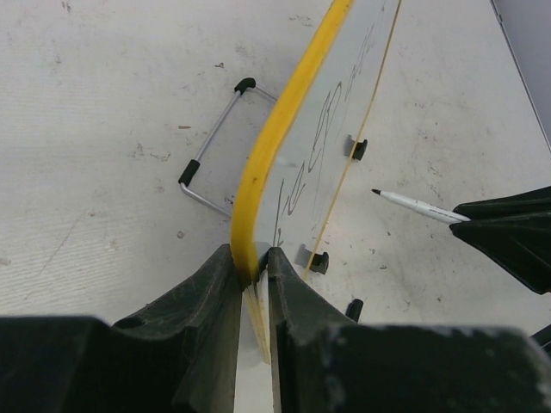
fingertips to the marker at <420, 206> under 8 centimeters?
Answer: No
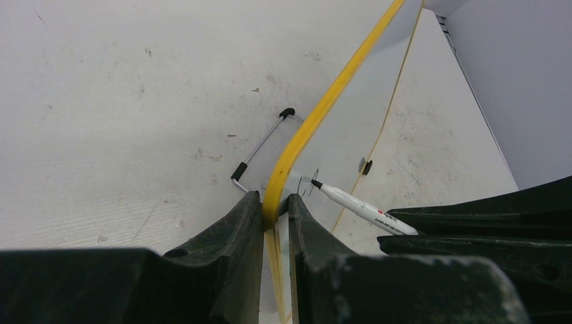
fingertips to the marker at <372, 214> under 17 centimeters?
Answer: Yes
